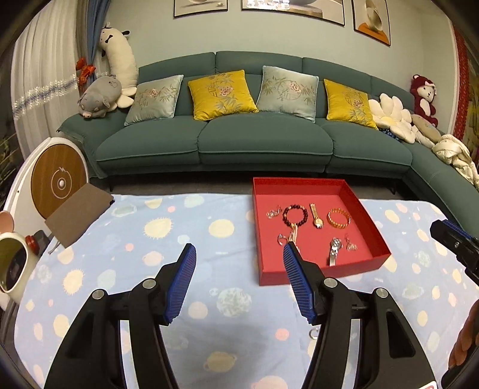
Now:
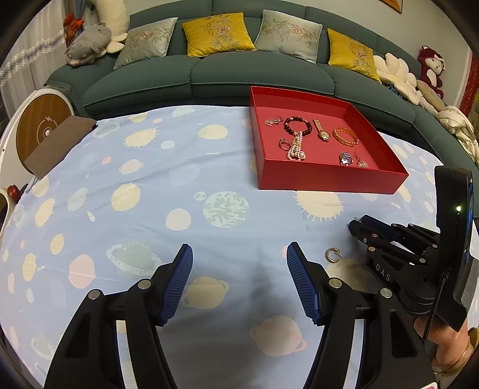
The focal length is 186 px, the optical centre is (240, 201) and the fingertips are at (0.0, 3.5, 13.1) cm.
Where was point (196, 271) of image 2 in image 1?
[212, 348]
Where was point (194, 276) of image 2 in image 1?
[211, 350]
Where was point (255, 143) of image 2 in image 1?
[257, 241]
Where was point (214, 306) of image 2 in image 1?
[226, 370]
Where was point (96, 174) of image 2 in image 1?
[121, 259]
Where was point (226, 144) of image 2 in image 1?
[232, 242]
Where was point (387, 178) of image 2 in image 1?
[371, 261]
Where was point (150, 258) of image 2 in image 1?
[178, 338]
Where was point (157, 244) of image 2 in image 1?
[183, 328]
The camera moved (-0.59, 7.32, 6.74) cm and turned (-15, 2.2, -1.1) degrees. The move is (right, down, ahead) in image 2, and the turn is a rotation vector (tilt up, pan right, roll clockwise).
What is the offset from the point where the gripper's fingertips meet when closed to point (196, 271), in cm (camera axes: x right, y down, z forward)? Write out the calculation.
In image 1: (212, 348)
Lens distortion: too large to triangulate
Depth by eye ≈ 16.5 cm
Right of the camera ≈ -4.2 cm
Down from the camera ≈ 6.7 cm
From the fingertips = (right, down, depth) − fingertips = (-4.2, 6.7, 16.5) − (0.0, 3.5, 13.1) = (-4.2, 3.2, 3.4) cm
Would the fingertips close on that exact spot? no
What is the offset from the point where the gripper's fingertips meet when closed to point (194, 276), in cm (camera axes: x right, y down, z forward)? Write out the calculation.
In image 1: (211, 350)
Lens distortion: too large to triangulate
Depth by eye ≈ 16.2 cm
Right of the camera ≈ -4.3 cm
Down from the camera ≈ 7.1 cm
From the fingertips = (right, down, depth) − fingertips = (-4.3, 7.1, 16.2) − (0.0, 3.5, 13.1) = (-4.3, 3.6, 3.1) cm
Would the fingertips close on that exact spot? no
